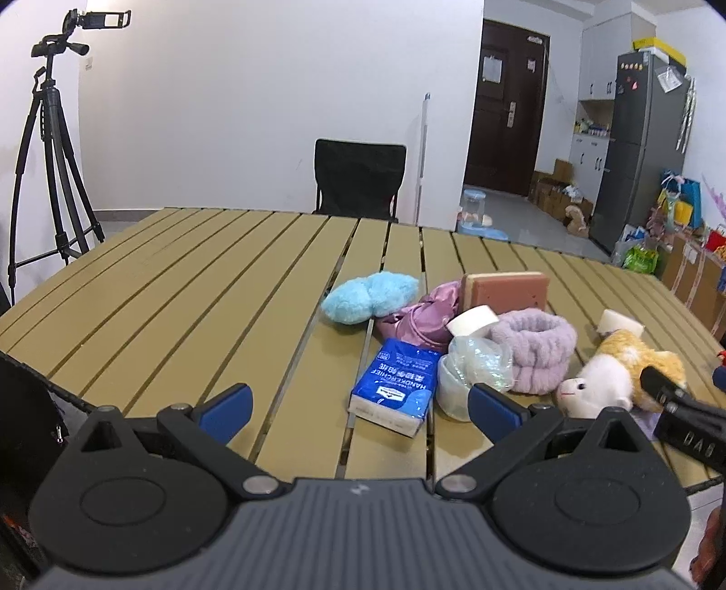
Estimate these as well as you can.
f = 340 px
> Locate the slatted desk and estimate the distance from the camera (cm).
191,291, 38.1 centimeters
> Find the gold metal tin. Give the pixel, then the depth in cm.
There isn't a gold metal tin in this view.
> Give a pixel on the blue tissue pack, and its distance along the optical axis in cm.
397,386, 24.0 centimeters
